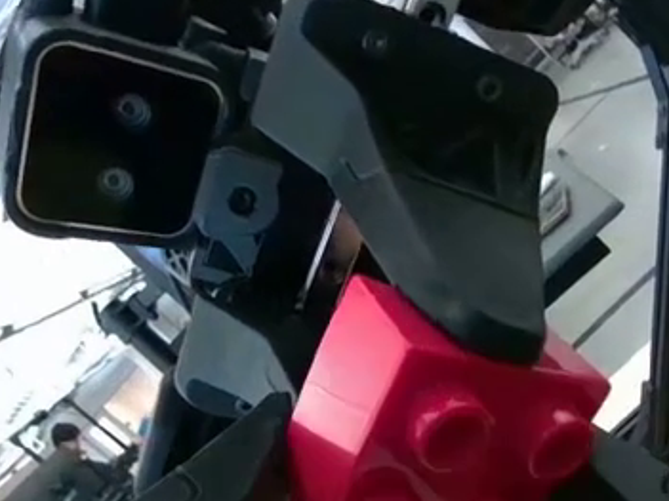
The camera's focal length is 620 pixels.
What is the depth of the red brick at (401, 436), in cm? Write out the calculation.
Actual span ≈ 3.7 cm
Edge pixels: (298, 401), (553, 488)
Span in pixels = √((553 - 298)² + (488 - 401)²) = 269 px
Depth = focal length × actual span / span in pixels = 620 × 3.7 / 269 = 8.5 cm
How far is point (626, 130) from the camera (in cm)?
315.7
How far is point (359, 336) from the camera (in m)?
0.081
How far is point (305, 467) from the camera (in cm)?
8.5
